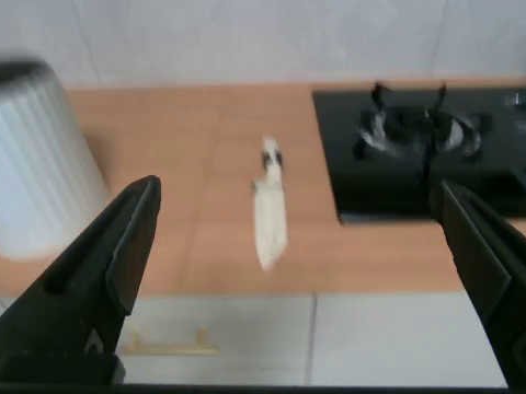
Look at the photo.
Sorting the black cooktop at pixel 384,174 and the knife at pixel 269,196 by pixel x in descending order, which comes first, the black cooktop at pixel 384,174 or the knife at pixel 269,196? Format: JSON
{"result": "the black cooktop"}
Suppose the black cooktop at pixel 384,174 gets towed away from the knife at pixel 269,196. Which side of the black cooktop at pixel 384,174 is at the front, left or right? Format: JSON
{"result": "right"}
